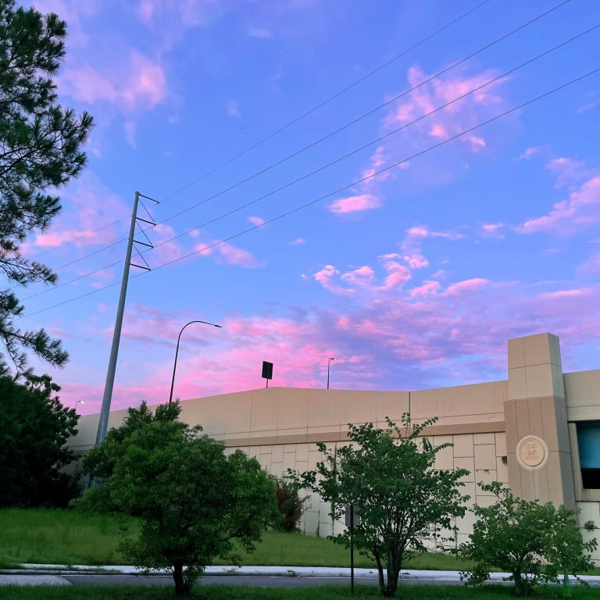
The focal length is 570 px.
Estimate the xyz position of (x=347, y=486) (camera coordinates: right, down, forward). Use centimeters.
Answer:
(111, 436, 1338)

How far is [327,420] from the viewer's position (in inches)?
1379

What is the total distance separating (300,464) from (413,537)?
2326 cm

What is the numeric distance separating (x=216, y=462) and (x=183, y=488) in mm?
770

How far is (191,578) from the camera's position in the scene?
443 inches

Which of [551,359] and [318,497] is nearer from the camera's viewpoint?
[551,359]

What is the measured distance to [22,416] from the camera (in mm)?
46844

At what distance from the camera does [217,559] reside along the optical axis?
19406 millimetres

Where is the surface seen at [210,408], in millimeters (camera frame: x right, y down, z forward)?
(-6866, 8305, 43906)

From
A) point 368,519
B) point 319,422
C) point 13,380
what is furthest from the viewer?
point 319,422

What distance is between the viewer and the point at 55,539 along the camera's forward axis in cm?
1973

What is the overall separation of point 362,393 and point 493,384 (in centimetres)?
814

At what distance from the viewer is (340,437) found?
33.8 meters

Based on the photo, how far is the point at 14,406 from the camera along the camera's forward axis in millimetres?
10633

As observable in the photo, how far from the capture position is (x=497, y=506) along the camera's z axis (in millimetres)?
15352

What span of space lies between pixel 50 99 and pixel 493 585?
16.9 meters

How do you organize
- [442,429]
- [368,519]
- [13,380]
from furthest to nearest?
1. [442,429]
2. [368,519]
3. [13,380]

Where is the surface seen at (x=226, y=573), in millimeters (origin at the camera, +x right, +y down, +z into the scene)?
(-2101, 7794, 16281)

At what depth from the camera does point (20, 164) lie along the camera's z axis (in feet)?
36.1

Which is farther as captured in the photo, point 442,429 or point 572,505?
point 442,429

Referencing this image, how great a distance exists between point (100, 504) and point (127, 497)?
35.3 inches

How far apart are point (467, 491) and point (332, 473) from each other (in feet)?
53.6

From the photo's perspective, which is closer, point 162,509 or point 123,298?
point 162,509
